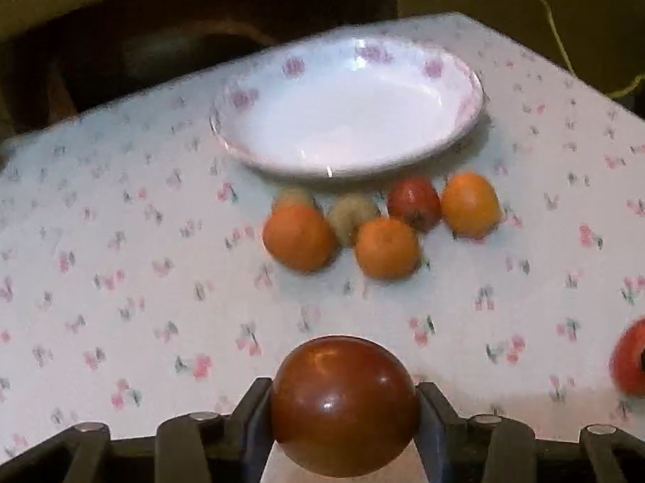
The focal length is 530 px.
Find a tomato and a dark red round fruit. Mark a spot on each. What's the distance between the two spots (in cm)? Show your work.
Tomato: at (414, 203), depth: about 26.8 cm
Dark red round fruit: at (344, 405), depth: about 12.3 cm
Difference across the image: about 7.6 cm
Depth difference = 26.8 - 12.3 = 14.5 cm
Straight-line distance = sqrt(difference across the image^2 + depth difference^2) = sqrt(7.6^2 + 14.5^2) = 16.4 cm
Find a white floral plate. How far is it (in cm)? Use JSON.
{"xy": [347, 112], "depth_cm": 36.2}
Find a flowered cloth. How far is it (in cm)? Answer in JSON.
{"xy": [58, 287], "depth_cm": 27.4}
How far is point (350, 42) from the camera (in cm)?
39.1
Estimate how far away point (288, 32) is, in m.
0.500
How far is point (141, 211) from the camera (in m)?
0.317
